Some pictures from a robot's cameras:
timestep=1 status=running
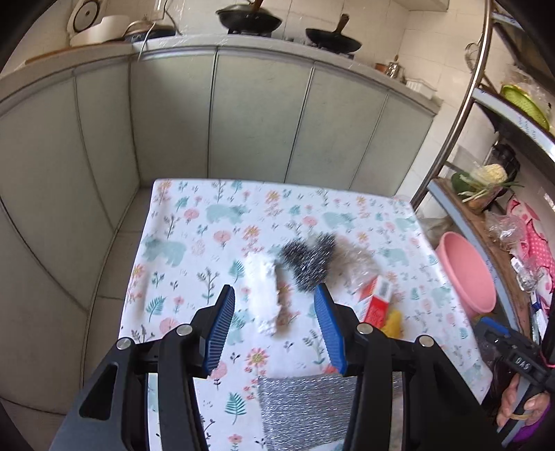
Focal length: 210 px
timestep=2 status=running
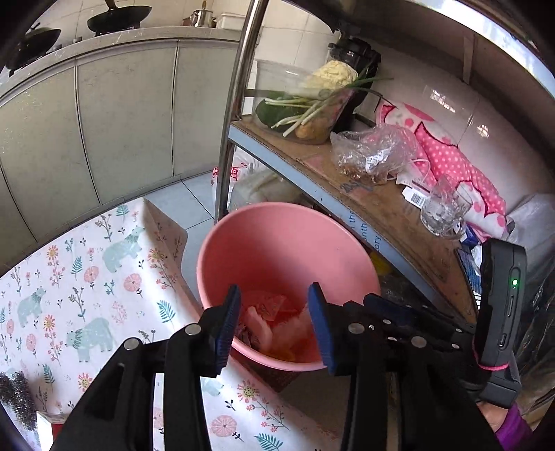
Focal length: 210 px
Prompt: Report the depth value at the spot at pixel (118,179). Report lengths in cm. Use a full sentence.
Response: The range from the camera to the spot at pixel (118,179) is 72.6 centimeters.

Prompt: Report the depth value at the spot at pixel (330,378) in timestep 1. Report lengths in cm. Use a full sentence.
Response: From the look of it, the spot at pixel (330,378) in timestep 1 is 14.5 centimeters from the camera.

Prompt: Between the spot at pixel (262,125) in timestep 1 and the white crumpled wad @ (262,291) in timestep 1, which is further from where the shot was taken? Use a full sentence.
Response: Given the white crumpled wad @ (262,291) in timestep 1 and the spot at pixel (262,125) in timestep 1, the farther one from the lens is the spot at pixel (262,125) in timestep 1.

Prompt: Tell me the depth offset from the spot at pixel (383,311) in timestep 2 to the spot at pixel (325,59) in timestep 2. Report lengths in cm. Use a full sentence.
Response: The distance from the camera to the spot at pixel (325,59) in timestep 2 exceeds that to the spot at pixel (383,311) in timestep 2 by 36.8 centimeters.

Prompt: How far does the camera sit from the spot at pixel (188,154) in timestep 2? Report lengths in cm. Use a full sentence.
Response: The spot at pixel (188,154) in timestep 2 is at a depth of 93.2 centimeters.

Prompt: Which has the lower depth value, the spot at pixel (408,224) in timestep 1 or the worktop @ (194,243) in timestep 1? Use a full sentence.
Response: Comparing the spot at pixel (408,224) in timestep 1 and the worktop @ (194,243) in timestep 1, the smaller distance from the camera belongs to the worktop @ (194,243) in timestep 1.

